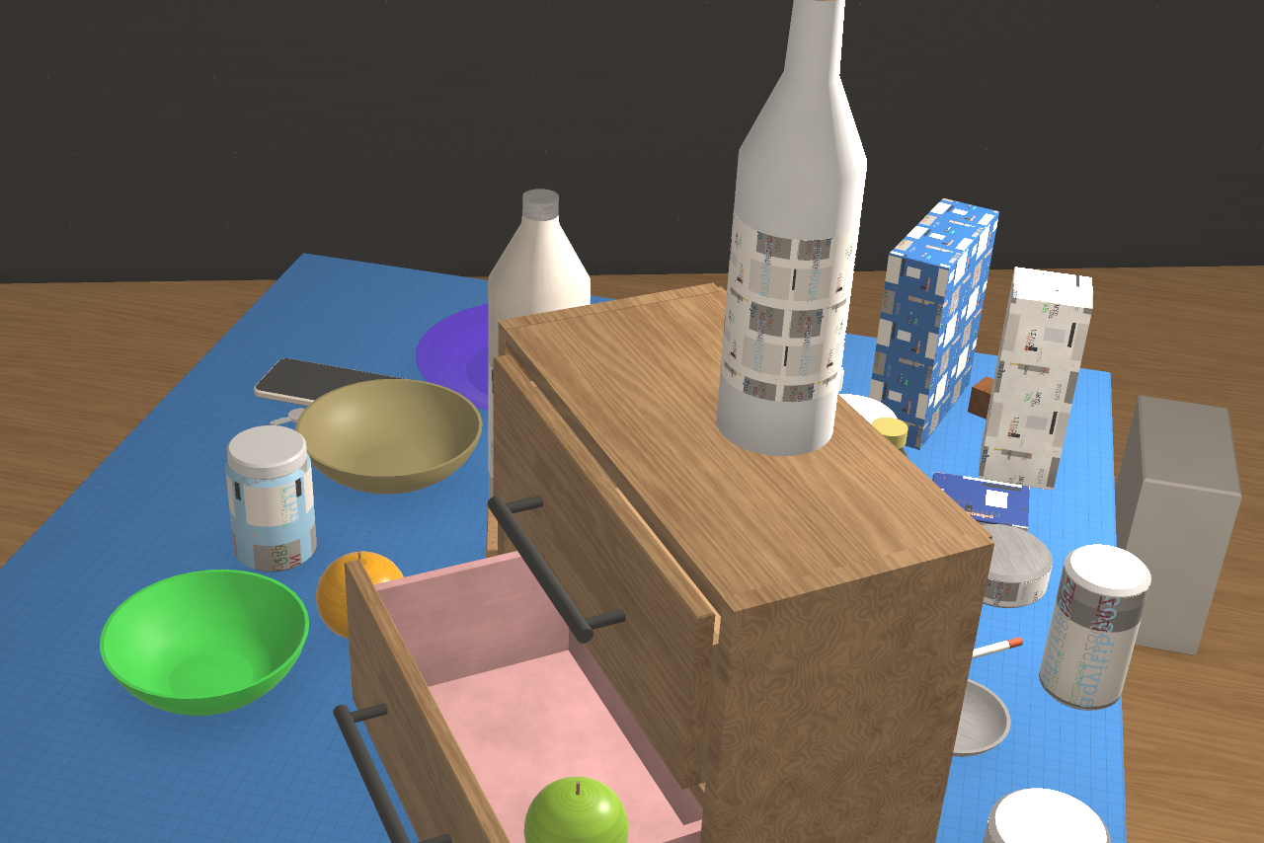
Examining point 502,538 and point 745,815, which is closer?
point 745,815

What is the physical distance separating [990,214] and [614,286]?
2305 millimetres

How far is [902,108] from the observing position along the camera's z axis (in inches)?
149.80

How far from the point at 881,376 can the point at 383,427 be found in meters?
0.493

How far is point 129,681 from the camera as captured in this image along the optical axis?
1.245 m

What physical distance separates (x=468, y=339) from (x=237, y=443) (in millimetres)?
428

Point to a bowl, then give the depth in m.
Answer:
(204, 641), 1.316 m

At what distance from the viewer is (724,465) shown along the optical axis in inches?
39.86

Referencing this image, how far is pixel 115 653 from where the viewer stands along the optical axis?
1254 millimetres

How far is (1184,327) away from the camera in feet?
12.605

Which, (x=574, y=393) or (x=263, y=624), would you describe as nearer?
(x=574, y=393)

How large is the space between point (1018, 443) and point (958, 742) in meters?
0.392

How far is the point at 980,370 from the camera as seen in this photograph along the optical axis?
69.57 inches

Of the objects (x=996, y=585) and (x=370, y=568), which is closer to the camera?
(x=370, y=568)

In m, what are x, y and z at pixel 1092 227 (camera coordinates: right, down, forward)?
(1.144, -0.482, 4.034)

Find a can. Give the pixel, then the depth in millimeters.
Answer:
[1016,568], 1401 millimeters

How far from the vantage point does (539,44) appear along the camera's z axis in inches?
142.56

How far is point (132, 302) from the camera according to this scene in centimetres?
371.8

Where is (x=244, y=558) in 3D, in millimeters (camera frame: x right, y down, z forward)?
(-334, 118, 1400)
